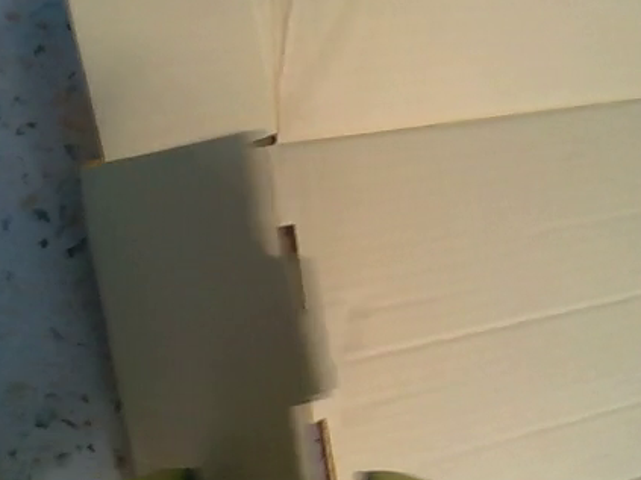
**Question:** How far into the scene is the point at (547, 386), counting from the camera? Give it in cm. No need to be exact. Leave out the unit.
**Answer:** 16

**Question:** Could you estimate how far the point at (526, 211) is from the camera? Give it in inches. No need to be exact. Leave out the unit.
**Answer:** 6

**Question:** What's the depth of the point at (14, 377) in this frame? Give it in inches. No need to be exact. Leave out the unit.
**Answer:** 4

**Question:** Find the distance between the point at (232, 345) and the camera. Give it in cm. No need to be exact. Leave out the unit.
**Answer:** 8

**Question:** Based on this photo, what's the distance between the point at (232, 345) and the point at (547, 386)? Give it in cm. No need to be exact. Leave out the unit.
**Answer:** 11

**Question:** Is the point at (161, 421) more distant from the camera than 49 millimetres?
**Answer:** yes

